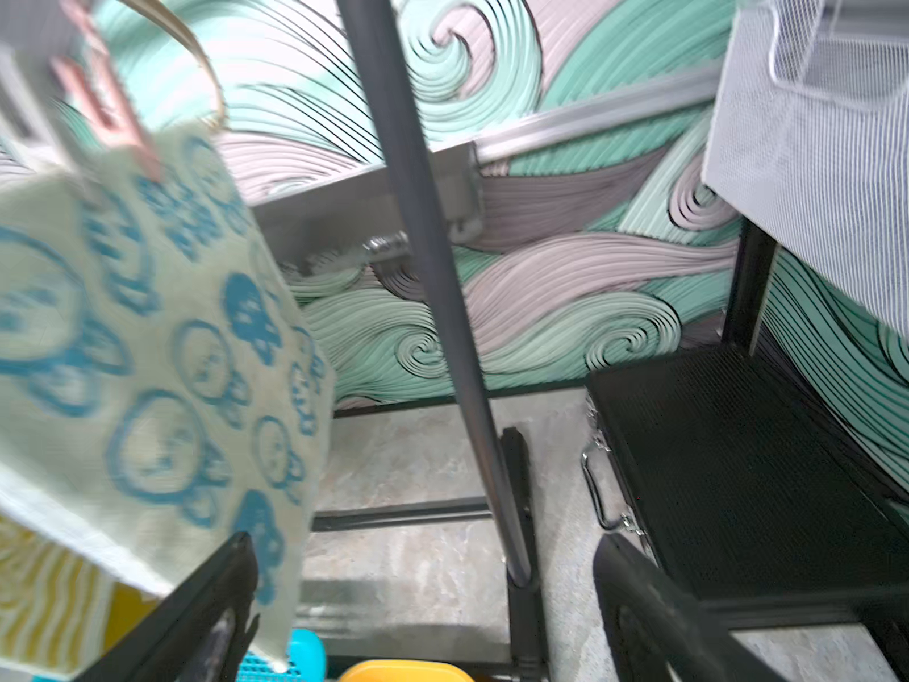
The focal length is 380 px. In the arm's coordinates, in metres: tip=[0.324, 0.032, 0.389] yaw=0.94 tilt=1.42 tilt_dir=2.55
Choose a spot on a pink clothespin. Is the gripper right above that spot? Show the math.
Pink clothespin: at (116, 126)
Going straight down, the gripper lands: below the picture
Gap right in the picture: about -0.143 m
Gap up in the picture: about 0.177 m
Picture right, in the arm's axes = (cos(yaw), sin(yaw)) = (cos(0.94), sin(0.94)) = (0.590, 0.808)
Picture up, in the arm's axes = (-sin(yaw), cos(yaw)) = (-0.808, 0.590)
Move = gap right * picture right + gap up * picture up = -0.143 * (0.590, 0.808) + 0.177 * (-0.808, 0.590) = (-0.227, -0.011) m
New position = tip + move = (0.324, 0.032) + (-0.227, -0.011) = (0.097, 0.021) m
Length of the move = sqrt((-0.227)^2 + (-0.011)^2) = 0.227 m
Lined up (within 0.02 m)? 0.227 >= 0.02, so no
